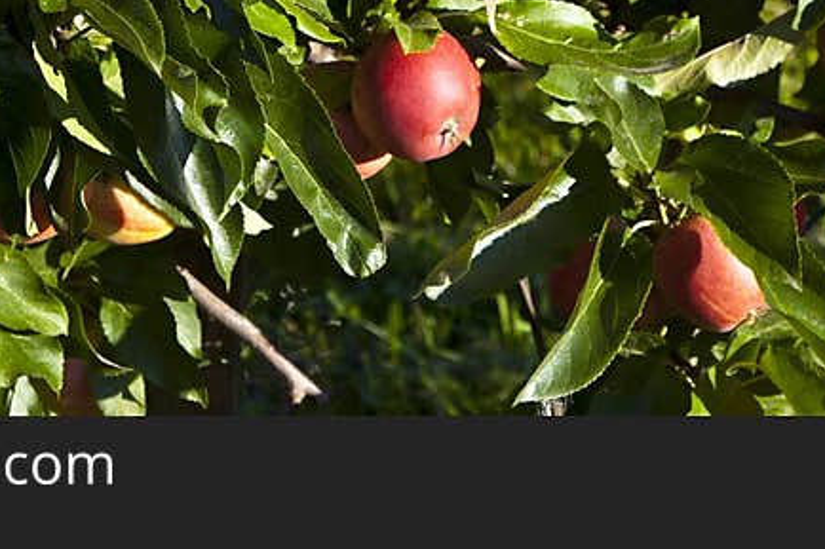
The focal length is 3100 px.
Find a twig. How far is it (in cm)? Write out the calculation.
Position in the image: (251, 337)
Edges: (177, 268), (320, 397)
Span in the image = sqrt((320 - 177)^2 + (397 - 268)^2) = 193 px
Physical span: about 11.3 cm
Depth = focal length * physical span / span in the image = 3100 * 11.3 / 193 = 181.5 cm
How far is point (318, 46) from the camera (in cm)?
160.0
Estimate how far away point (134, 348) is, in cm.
170.7
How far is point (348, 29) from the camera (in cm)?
158.1
